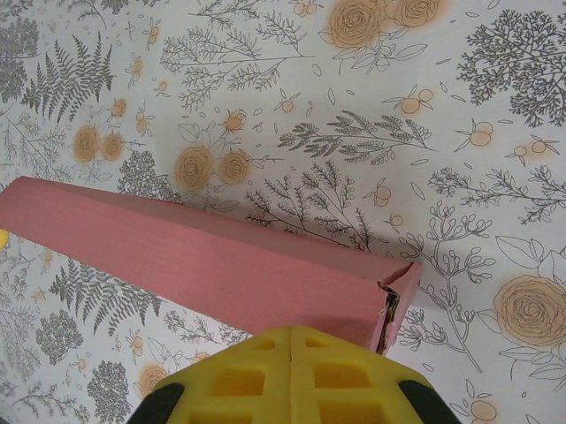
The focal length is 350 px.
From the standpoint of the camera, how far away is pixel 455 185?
0.699ft

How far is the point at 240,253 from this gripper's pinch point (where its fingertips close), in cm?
5.5

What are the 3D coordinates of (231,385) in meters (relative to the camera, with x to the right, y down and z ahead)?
(-0.011, 0.036, 0.071)

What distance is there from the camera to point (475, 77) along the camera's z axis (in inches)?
8.36

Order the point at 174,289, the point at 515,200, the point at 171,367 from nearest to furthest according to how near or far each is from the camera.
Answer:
1. the point at 174,289
2. the point at 515,200
3. the point at 171,367

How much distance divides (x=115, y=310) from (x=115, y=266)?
20.1cm

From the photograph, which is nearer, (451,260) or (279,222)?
(451,260)

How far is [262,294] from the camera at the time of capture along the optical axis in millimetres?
129

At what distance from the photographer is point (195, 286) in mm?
140

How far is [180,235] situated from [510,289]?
0.185 metres

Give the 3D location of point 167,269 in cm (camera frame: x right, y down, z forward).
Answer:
(-5.1, 2.5, 14.8)

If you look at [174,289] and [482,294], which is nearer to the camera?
[174,289]

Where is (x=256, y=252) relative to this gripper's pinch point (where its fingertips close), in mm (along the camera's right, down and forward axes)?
(-13, -19, 45)

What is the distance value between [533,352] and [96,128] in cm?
40.6

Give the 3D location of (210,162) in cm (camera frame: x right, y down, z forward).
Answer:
(-6.3, -4.1, 29.1)

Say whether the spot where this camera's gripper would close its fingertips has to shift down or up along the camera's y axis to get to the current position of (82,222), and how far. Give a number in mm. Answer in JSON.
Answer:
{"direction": "up", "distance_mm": 30}

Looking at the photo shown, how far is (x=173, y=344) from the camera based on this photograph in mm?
295

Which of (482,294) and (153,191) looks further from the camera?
(153,191)

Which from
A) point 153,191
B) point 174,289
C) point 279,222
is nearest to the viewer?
point 174,289

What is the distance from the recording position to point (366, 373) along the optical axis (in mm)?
68

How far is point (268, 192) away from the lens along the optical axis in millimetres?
266

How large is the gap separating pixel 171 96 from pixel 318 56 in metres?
0.142

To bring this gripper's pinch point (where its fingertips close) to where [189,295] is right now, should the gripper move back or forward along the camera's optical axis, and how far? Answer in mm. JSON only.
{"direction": "forward", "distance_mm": 46}

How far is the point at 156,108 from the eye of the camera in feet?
1.054

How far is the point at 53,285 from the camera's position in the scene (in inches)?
14.43

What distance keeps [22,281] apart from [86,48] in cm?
27.1

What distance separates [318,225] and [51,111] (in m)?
0.344
